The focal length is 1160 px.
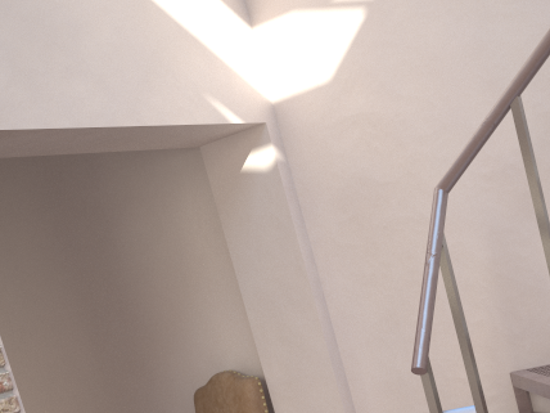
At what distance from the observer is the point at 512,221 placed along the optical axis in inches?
191

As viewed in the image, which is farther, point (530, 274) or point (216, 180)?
point (216, 180)

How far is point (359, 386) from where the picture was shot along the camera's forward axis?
17.5 ft

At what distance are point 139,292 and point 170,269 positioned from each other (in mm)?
241

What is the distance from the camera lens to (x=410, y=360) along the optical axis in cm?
518

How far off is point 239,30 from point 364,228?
0.99 metres

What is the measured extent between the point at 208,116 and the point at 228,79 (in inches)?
9.9

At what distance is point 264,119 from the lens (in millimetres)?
5390

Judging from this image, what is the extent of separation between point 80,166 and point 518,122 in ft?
9.46

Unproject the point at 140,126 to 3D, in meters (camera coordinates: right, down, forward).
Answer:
(-0.50, -0.28, 4.73)

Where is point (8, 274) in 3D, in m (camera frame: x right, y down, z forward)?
(-1.41, 0.38, 6.53)

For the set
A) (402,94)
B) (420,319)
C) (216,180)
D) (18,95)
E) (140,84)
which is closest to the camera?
(420,319)

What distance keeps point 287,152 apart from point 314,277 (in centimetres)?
56

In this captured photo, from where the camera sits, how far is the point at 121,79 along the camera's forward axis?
471 cm

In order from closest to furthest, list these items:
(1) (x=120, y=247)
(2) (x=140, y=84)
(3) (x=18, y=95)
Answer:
1. (3) (x=18, y=95)
2. (2) (x=140, y=84)
3. (1) (x=120, y=247)

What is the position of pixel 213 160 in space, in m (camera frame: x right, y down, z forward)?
(-0.27, -0.19, 5.58)

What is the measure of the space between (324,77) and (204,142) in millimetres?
619

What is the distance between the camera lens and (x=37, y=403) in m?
6.52

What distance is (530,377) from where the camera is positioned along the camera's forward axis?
4.50 metres

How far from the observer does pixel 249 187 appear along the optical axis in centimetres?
548

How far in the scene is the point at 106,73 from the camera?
465 centimetres

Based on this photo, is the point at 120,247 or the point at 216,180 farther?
the point at 120,247
